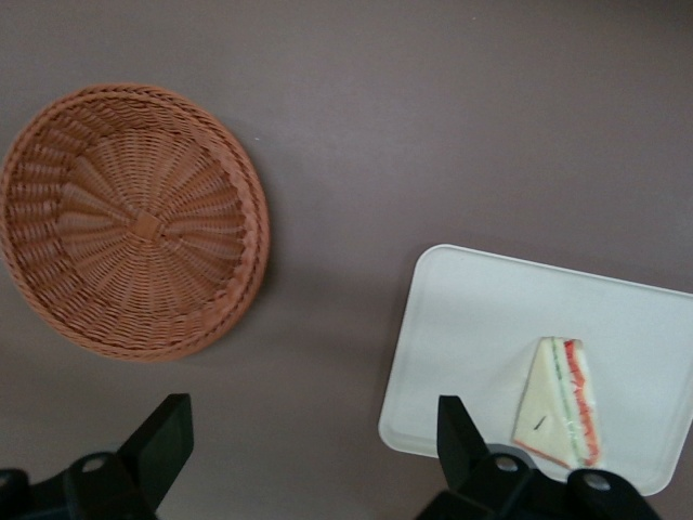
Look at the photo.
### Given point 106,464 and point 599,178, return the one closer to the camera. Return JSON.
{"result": "point 106,464"}

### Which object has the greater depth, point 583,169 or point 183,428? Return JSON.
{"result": "point 583,169"}

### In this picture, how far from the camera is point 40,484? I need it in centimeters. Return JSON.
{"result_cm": 10}

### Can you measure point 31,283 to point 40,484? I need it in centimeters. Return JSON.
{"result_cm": 45}

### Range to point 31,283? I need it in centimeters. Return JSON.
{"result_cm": 46}

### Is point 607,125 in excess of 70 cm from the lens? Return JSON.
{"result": false}

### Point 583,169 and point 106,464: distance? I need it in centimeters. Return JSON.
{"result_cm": 52}

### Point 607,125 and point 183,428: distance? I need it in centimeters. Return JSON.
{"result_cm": 52}

